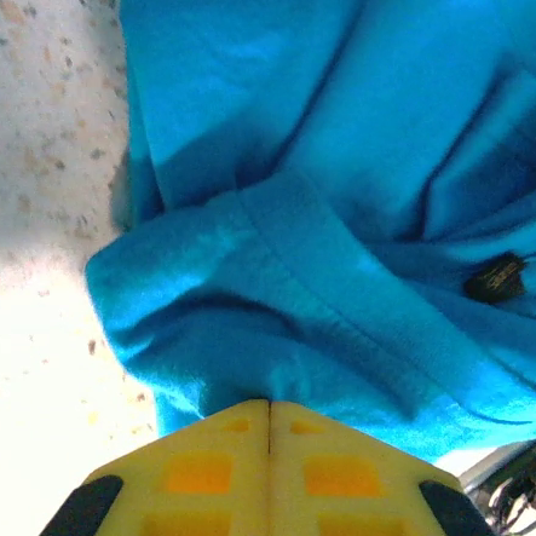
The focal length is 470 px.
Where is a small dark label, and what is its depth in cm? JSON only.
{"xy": [495, 278], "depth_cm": 13.8}
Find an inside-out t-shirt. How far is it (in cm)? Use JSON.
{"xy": [358, 209], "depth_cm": 13.1}
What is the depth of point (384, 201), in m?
0.135
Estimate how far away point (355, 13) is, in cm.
11.4
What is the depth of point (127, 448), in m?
0.151
